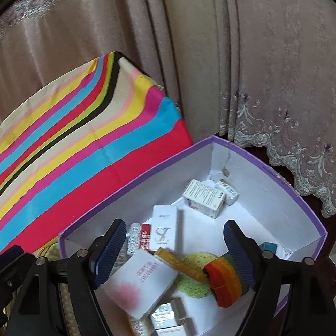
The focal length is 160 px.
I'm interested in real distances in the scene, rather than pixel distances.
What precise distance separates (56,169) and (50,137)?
0.718 feet

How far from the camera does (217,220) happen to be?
10.76 inches

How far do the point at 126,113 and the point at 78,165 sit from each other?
0.175 m

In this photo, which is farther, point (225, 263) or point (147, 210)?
point (147, 210)

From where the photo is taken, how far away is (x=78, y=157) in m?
0.301

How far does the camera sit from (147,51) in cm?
47.8

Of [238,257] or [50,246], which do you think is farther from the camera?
[50,246]

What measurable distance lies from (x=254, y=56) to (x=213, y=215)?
0.757 m

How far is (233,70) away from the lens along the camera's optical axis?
26.45 inches

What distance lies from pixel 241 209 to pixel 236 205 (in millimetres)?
13

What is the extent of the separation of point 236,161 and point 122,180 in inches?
7.27

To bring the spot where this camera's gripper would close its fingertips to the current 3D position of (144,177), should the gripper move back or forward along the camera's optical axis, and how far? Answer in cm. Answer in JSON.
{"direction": "forward", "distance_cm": 10.0}

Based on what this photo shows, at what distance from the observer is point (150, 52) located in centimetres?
48.5

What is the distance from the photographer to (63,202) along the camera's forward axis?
0.227 meters

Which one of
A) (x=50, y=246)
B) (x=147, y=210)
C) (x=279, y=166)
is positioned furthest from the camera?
(x=279, y=166)

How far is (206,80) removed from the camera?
74.7 centimetres

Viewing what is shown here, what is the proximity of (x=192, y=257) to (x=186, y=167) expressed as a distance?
0.150 meters

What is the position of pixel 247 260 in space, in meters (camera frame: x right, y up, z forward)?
(0.042, -0.048, 0.065)

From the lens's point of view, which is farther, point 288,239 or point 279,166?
point 279,166

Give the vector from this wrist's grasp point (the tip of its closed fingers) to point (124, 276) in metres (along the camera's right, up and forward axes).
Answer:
(-0.063, -0.092, 0.038)

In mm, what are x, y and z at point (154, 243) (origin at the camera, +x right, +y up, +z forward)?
(-22, -119, 231)

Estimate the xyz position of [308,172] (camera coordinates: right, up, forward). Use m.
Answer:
(0.711, -0.009, 0.573)

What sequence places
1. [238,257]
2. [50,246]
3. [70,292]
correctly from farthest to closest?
[50,246]
[238,257]
[70,292]

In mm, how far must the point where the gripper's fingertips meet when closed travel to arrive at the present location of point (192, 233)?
162

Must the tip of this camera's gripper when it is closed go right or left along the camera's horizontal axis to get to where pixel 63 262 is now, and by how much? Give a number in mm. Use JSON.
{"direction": "left", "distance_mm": 66}

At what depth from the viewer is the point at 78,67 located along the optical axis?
489 millimetres

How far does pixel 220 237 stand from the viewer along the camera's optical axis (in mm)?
253
